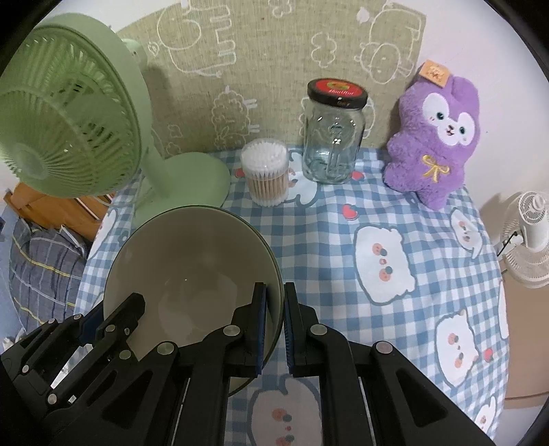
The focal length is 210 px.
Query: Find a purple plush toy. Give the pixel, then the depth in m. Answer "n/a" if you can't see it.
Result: (436, 144), 0.196 meters
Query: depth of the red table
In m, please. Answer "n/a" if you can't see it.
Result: n/a
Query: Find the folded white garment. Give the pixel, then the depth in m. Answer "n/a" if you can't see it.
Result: n/a
